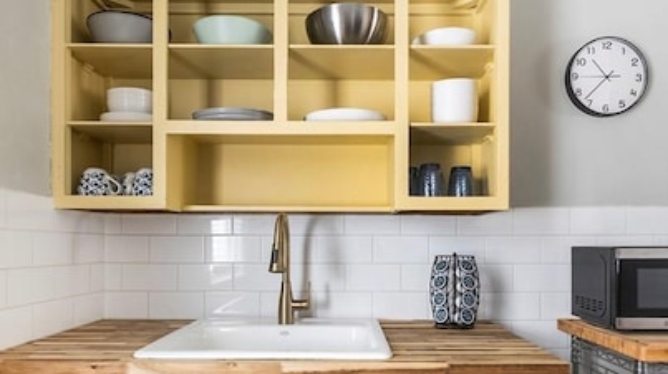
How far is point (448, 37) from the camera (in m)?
1.858
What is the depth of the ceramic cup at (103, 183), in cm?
185.6
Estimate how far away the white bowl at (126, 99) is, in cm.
188.9
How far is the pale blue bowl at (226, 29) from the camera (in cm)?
185.3
